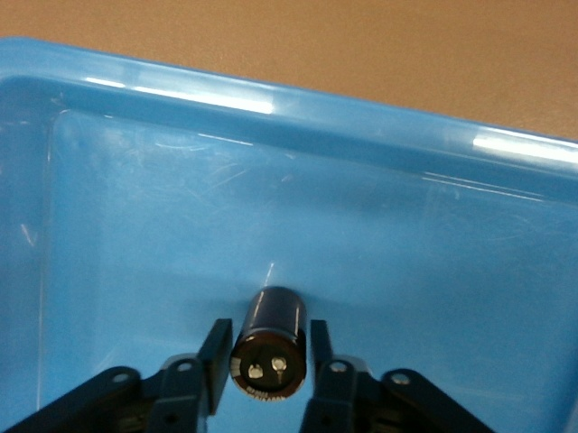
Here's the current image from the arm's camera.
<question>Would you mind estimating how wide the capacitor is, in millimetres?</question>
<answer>28 mm</answer>
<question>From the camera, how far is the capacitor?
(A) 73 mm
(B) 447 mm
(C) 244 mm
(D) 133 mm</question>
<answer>D</answer>
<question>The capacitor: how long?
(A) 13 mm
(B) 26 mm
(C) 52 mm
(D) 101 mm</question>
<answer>C</answer>
